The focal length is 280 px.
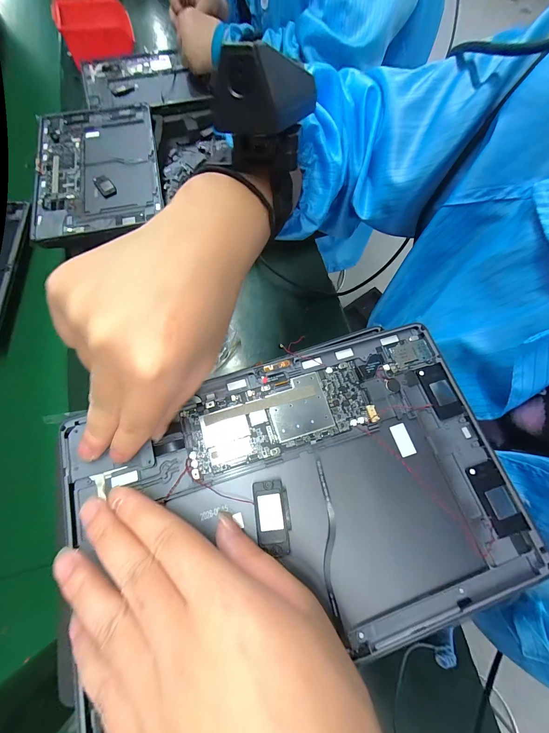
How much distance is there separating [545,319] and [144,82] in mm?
748

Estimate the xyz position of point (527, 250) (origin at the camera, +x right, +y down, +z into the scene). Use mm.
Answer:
(154, -70, 171)

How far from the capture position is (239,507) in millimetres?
168

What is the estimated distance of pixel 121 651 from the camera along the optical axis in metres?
0.11

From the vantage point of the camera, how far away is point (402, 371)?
0.20m

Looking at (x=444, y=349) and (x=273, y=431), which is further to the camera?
(x=444, y=349)

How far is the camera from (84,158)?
16.35 inches

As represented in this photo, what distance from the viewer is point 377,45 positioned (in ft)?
1.36

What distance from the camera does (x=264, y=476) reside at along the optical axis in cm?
17.5

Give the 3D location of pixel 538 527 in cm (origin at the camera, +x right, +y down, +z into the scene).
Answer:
(15.7, 9.6, 16.8)

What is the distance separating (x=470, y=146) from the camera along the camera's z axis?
20.1 centimetres

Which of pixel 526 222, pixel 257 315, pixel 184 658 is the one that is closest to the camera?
pixel 184 658

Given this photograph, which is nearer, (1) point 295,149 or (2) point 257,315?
(1) point 295,149

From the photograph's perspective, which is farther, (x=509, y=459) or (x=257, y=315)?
(x=257, y=315)

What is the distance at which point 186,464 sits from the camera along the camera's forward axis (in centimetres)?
17.2

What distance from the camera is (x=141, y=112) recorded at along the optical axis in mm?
447

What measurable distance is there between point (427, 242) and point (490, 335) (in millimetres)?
100

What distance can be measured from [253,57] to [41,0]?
4.796 feet

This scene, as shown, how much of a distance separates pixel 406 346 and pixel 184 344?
0.516 feet

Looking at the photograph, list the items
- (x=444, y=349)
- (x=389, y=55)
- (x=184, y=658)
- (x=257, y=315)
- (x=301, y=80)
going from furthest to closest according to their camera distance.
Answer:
(x=389, y=55)
(x=257, y=315)
(x=444, y=349)
(x=301, y=80)
(x=184, y=658)

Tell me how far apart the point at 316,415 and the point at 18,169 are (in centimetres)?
134.2

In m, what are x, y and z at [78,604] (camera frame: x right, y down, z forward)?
(-0.086, 0.105, 0.124)

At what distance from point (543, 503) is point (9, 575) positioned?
50.7cm
